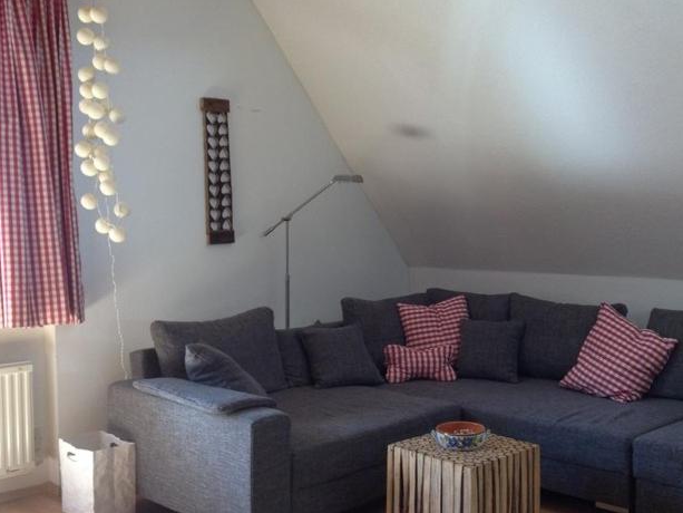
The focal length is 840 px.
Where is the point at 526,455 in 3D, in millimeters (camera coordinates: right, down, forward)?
(698, 751, 3111)

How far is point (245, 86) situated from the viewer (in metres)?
4.55

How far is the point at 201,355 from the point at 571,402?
5.62 feet

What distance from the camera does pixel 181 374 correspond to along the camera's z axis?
373 cm

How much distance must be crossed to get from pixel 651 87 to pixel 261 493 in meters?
2.27

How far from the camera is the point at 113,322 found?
4.05 m

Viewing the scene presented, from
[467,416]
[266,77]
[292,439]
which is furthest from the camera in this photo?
[266,77]

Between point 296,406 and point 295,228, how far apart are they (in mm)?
1350

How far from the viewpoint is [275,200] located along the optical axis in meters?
4.73

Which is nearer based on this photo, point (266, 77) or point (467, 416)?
point (467, 416)

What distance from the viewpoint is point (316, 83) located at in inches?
187

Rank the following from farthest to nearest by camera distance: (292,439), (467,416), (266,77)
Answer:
(266,77)
(467,416)
(292,439)

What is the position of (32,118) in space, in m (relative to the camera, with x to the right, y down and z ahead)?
(-1.32, -0.59, 3.67)

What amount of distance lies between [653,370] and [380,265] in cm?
200

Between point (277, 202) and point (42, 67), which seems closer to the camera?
point (42, 67)

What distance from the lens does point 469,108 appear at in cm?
415

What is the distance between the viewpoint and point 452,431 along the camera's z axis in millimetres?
3166

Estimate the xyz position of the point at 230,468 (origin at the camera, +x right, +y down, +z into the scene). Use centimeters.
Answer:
(-42, 80, 314)

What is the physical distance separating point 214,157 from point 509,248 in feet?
5.91

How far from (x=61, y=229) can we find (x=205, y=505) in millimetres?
1389

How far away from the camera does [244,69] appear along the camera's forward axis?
4.54 metres

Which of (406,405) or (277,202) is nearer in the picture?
(406,405)

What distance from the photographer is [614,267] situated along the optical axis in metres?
4.56
